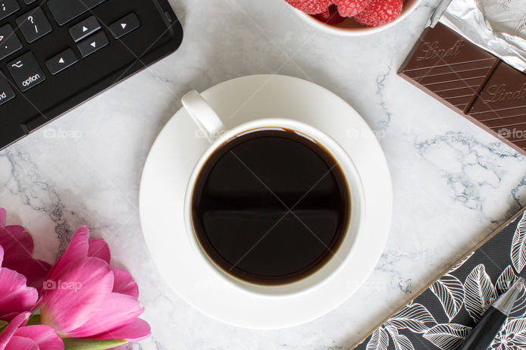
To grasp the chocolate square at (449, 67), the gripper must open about 1.7 in.
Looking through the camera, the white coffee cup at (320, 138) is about 14.5 in away.
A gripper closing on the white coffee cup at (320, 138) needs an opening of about 3.6 in.
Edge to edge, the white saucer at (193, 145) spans 5.6 in.
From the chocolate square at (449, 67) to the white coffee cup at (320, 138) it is 4.1 in.
